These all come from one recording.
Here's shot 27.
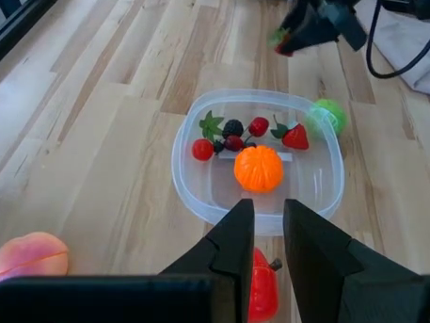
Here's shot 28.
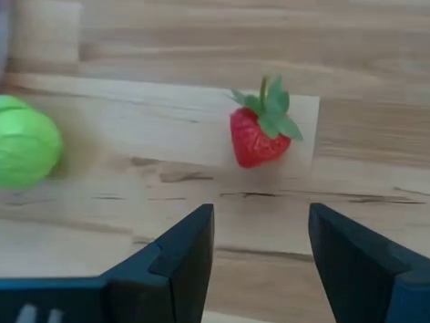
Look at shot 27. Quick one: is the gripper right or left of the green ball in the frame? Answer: Left.
